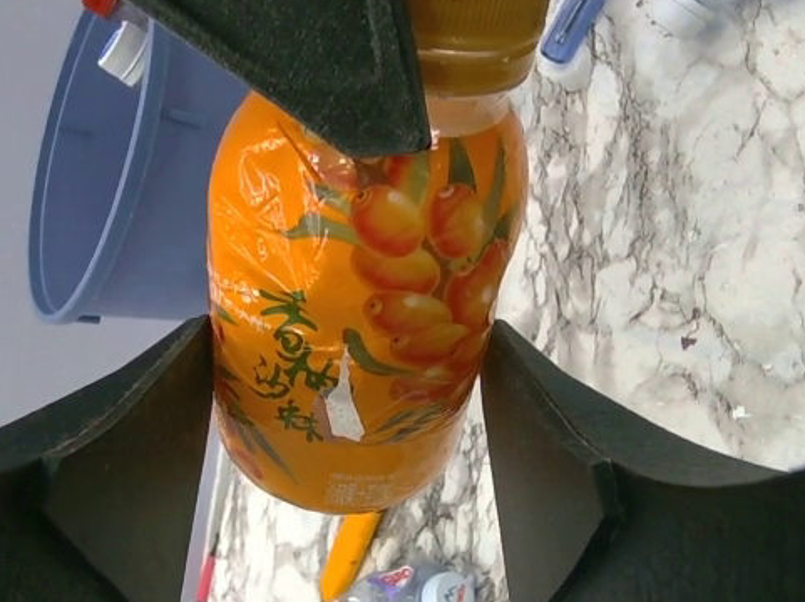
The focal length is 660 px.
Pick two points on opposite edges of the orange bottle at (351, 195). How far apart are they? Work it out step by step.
Physical size ≈ 5.5 cm
Edges: (216, 160), (515, 239)
Size in the image = √((515 − 216)² + (239 − 160)²) = 309 px
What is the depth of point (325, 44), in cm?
8.4
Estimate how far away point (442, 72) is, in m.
0.09
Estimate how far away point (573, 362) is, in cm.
42.7
